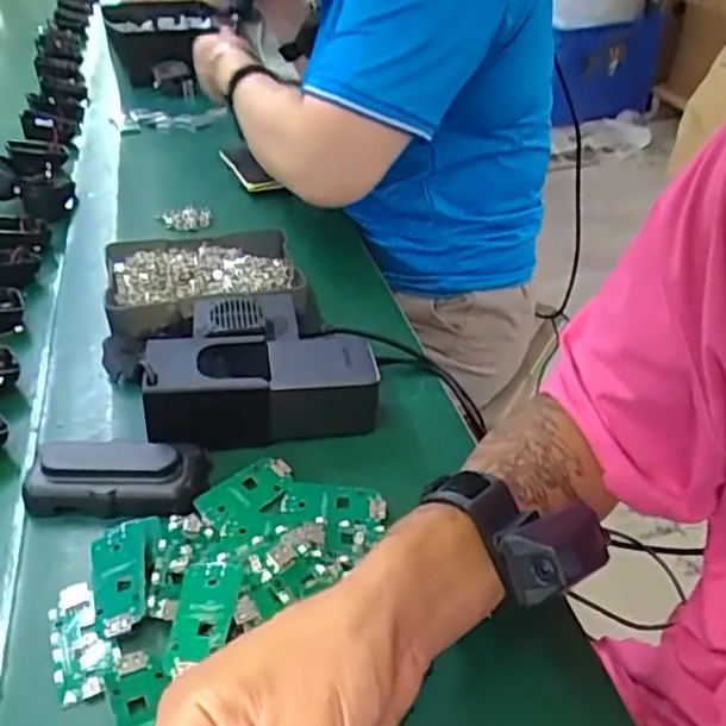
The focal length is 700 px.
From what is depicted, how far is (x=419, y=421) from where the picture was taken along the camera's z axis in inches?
19.94

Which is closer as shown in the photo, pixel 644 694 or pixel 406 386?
pixel 644 694

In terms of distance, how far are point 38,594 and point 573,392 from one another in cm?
32.4

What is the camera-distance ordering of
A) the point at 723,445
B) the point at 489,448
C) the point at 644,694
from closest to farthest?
the point at 723,445 → the point at 489,448 → the point at 644,694

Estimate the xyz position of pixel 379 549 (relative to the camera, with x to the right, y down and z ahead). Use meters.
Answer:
(0.007, 0.081, 0.304)

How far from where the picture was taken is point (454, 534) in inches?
12.81

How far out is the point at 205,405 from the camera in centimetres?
45.7

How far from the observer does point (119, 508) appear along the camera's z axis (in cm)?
42.8

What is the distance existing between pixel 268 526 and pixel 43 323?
31.7 centimetres

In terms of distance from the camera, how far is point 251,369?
18.51 inches

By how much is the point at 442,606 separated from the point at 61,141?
86.9cm

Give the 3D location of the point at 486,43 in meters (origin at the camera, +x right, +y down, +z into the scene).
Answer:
(0.113, -0.293, 0.643)

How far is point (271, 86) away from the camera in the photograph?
0.668m

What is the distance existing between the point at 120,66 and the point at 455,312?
73.3 cm

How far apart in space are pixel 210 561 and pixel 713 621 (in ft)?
1.028

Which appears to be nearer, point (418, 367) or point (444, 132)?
point (418, 367)

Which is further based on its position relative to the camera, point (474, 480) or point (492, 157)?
point (492, 157)

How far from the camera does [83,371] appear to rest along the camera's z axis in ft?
1.788

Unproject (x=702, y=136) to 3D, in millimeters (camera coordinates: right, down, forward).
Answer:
(1111, -741, 2294)

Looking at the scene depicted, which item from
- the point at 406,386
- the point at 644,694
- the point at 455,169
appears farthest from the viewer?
the point at 455,169

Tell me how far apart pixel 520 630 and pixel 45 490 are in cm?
28.8

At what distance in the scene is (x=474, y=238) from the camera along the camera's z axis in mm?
779

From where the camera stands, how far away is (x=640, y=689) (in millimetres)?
457
